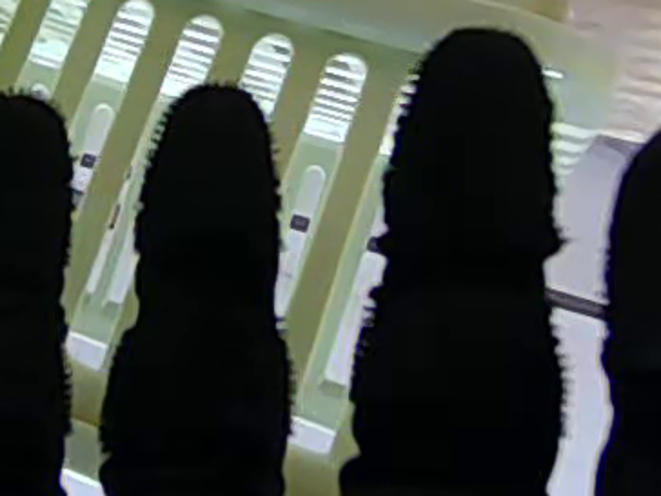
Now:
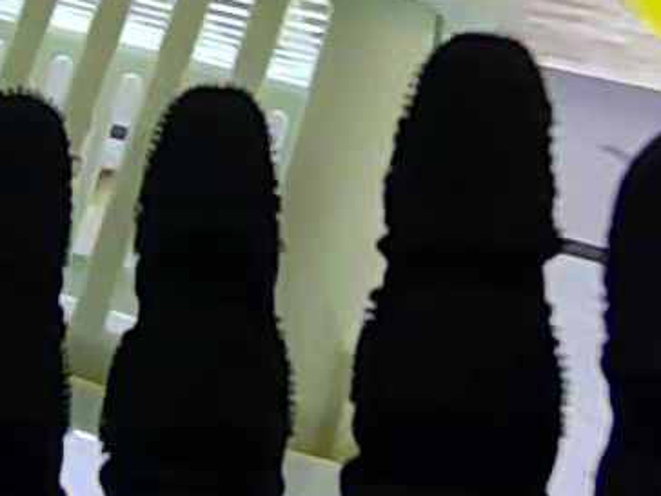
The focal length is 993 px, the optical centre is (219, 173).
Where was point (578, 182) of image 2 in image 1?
hidden
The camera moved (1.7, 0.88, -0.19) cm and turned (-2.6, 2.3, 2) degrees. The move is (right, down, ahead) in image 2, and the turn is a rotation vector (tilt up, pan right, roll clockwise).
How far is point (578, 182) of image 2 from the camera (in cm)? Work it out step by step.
Match in image 1: hidden, so can't triangulate
Estimated depth ≈ 54.1 cm
